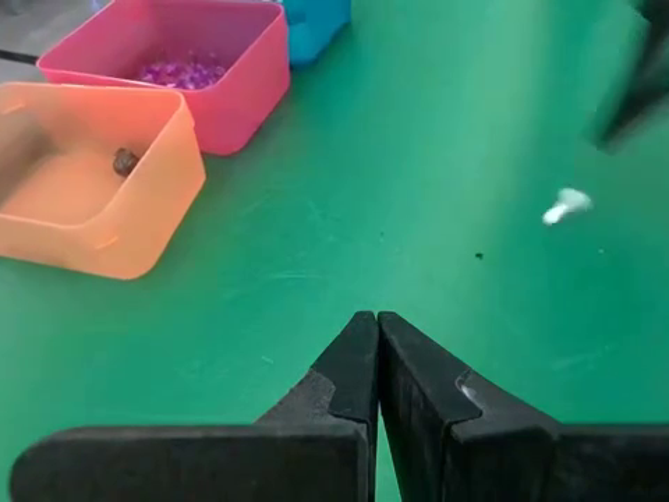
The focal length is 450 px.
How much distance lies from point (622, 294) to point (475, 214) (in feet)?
0.315

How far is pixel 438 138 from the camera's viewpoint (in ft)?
1.174

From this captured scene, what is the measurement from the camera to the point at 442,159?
0.340 meters

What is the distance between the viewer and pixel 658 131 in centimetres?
33.7

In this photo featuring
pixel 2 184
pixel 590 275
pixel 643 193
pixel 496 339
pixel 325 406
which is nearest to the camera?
pixel 325 406

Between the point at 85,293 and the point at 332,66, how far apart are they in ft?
1.005

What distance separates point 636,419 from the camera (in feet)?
0.677

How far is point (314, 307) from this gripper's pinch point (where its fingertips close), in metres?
0.150

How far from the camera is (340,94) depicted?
1.354 feet

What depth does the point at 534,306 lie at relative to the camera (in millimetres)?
249

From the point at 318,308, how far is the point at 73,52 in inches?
13.30

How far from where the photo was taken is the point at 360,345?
3.36 inches

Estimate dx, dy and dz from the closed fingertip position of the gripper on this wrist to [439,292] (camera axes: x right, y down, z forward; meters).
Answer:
(0.050, 0.004, 0.149)

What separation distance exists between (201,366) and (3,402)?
10.9 centimetres

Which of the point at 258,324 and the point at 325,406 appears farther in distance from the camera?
the point at 258,324

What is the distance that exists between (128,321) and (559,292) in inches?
9.81

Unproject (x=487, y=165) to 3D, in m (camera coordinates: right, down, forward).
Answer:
(0.112, -0.063, 0.332)

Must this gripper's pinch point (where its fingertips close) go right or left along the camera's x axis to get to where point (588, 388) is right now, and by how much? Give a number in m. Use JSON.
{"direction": "right", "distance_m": 0.113}

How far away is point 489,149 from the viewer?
13.48 inches

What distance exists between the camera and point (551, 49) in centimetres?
42.2

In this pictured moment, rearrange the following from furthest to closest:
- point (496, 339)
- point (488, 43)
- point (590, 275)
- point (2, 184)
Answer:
point (488, 43), point (2, 184), point (590, 275), point (496, 339)

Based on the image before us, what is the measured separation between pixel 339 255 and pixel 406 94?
7.80 inches

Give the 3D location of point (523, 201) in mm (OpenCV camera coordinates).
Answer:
(127, -33, 303)

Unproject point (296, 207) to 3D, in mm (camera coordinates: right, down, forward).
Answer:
(-27, -31, 317)

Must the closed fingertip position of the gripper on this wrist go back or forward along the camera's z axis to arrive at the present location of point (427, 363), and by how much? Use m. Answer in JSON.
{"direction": "back", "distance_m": 0.032}

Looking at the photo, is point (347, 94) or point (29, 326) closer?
point (29, 326)

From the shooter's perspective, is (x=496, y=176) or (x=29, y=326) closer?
(x=29, y=326)
